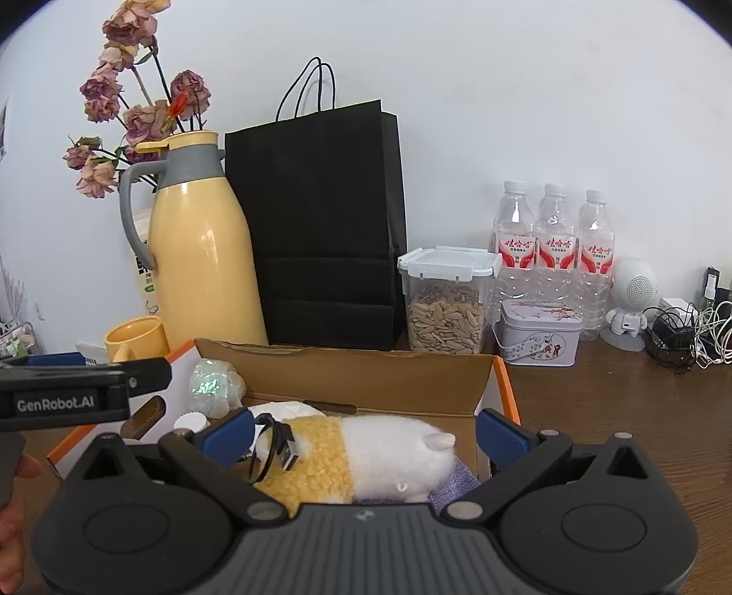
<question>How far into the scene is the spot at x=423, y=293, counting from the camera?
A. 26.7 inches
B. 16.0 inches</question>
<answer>B</answer>
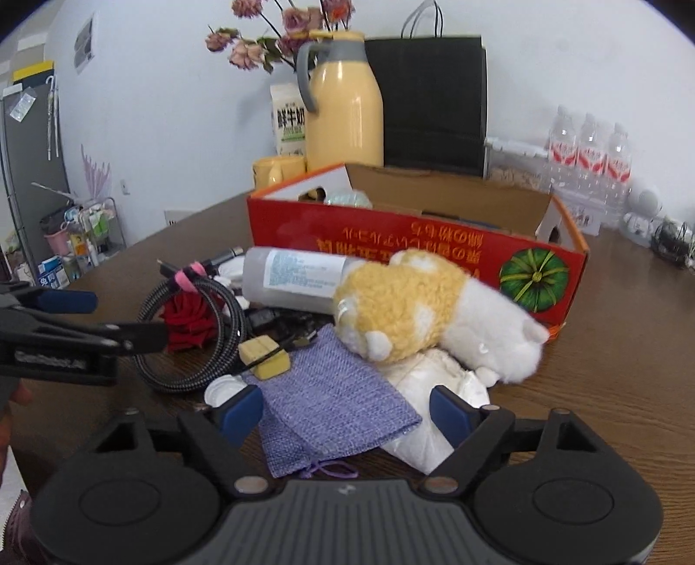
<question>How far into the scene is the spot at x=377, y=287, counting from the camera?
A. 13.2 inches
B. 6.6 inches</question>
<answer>B</answer>
